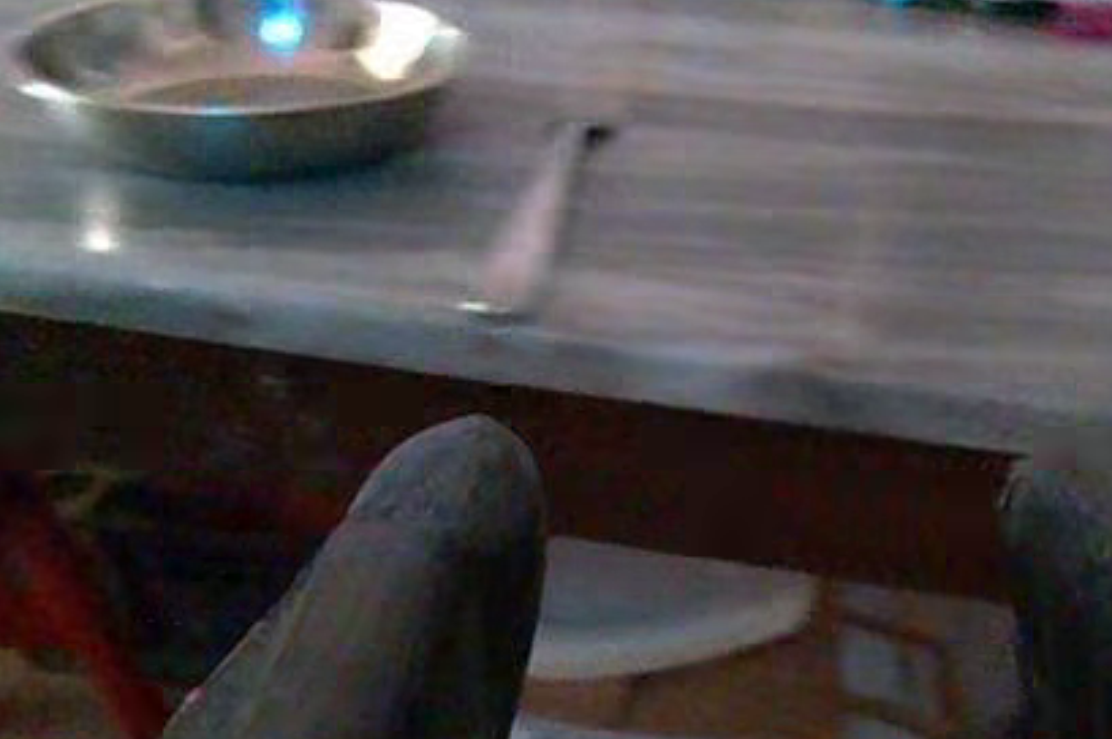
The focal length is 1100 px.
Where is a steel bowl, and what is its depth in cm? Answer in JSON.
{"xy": [235, 85], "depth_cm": 36.8}
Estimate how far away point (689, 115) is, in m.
0.400
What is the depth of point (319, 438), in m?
0.313
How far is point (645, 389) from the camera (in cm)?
27.9
